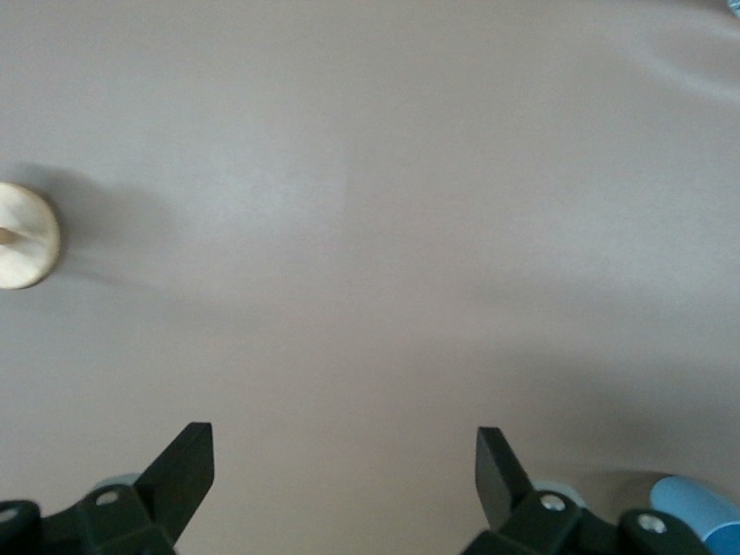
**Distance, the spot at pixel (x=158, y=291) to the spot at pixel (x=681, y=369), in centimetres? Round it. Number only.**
63

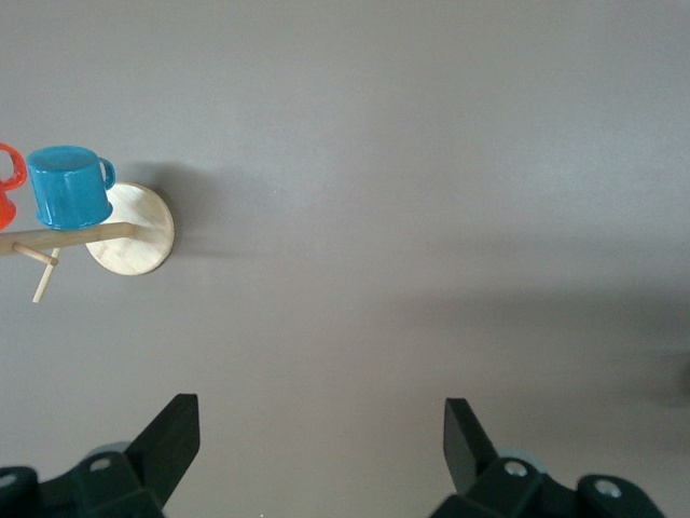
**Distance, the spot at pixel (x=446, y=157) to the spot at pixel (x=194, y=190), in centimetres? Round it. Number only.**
35

